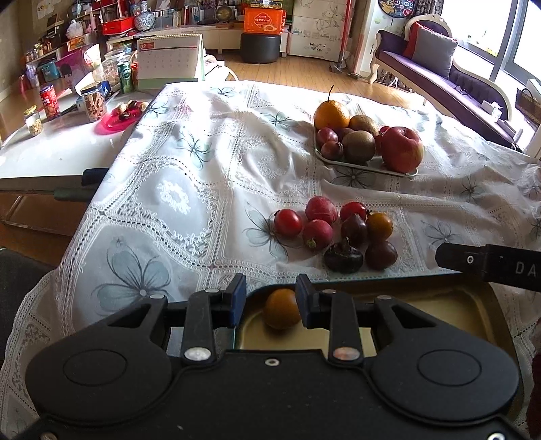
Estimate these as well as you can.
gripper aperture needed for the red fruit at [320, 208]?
approximately 42 mm
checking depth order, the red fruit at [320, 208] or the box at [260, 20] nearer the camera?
the red fruit
